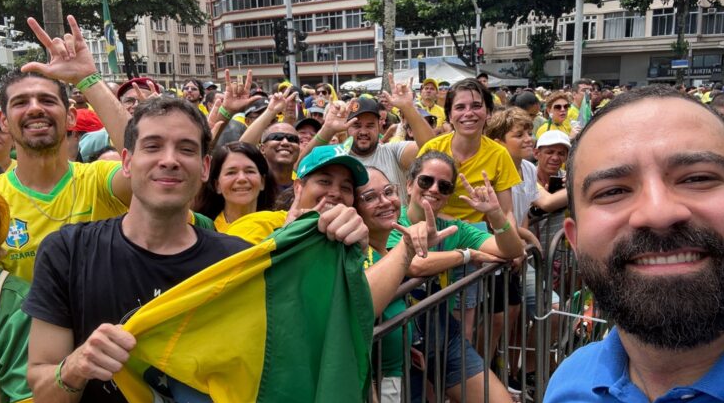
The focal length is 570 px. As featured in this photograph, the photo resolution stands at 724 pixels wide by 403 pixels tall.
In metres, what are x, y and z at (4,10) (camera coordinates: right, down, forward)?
(-18.65, -9.97, 30.12)

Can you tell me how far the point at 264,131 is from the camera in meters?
4.85

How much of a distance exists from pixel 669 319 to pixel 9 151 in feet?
19.0

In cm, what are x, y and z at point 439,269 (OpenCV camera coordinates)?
(40, 35, 292)

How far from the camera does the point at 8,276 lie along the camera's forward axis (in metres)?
2.35

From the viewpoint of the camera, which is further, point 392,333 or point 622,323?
point 392,333

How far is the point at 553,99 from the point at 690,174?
7565 millimetres

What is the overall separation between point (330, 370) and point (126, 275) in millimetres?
814

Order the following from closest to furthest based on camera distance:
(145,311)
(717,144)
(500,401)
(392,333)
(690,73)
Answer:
(717,144) < (145,311) < (392,333) < (500,401) < (690,73)

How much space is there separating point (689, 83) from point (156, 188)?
42.8 m

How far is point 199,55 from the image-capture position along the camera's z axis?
234 ft

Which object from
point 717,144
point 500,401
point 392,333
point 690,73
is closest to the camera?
point 717,144

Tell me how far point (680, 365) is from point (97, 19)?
36.3 m

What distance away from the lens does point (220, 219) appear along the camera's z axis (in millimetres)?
3643

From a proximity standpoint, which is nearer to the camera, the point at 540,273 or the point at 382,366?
the point at 382,366

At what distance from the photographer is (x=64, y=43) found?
3.41m

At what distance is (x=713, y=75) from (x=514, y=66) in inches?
575

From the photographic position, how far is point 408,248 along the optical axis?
2.47m

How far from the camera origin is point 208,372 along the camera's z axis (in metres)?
1.93

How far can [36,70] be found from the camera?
325 cm

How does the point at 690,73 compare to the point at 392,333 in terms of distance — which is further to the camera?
the point at 690,73

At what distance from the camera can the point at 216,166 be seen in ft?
11.9

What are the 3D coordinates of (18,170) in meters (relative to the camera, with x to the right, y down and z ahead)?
(-1.85, -0.17, 3.11)
